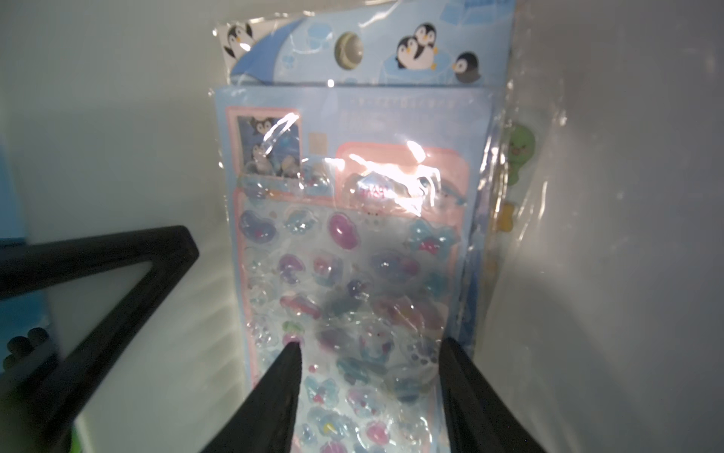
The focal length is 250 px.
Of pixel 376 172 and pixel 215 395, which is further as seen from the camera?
pixel 215 395

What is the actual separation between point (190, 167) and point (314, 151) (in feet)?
0.168

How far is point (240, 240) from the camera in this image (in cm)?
11.4

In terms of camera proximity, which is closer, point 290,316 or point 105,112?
point 105,112

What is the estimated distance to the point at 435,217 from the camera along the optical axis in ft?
0.283

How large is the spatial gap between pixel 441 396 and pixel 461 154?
0.090m

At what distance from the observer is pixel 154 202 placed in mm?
94

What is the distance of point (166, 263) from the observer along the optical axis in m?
0.100

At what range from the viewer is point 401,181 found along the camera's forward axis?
0.280ft

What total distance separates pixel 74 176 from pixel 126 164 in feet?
0.041

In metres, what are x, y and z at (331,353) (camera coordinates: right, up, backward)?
(-0.014, -0.058, -0.115)

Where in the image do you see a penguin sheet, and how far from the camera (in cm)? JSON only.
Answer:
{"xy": [391, 42], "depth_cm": 7.3}

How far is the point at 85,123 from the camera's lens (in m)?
0.073

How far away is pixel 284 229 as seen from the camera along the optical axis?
10.4 cm

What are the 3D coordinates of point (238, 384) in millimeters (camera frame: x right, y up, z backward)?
(-72, -92, -149)

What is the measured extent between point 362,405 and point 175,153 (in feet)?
0.413

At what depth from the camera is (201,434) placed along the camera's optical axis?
0.133 metres

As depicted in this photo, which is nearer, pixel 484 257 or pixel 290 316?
pixel 484 257

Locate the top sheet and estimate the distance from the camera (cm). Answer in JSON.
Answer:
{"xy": [353, 255], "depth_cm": 10.0}
